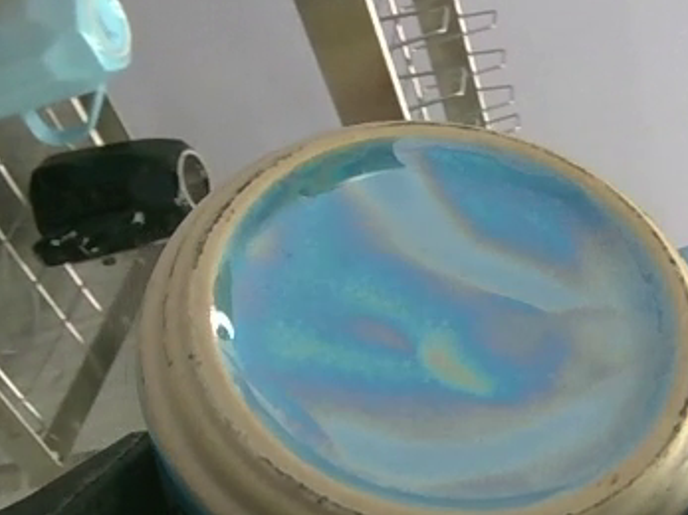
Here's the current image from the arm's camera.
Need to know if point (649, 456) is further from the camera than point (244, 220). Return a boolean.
False
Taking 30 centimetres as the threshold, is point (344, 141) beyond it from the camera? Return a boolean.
False
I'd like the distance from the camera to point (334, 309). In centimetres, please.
11.6 centimetres.
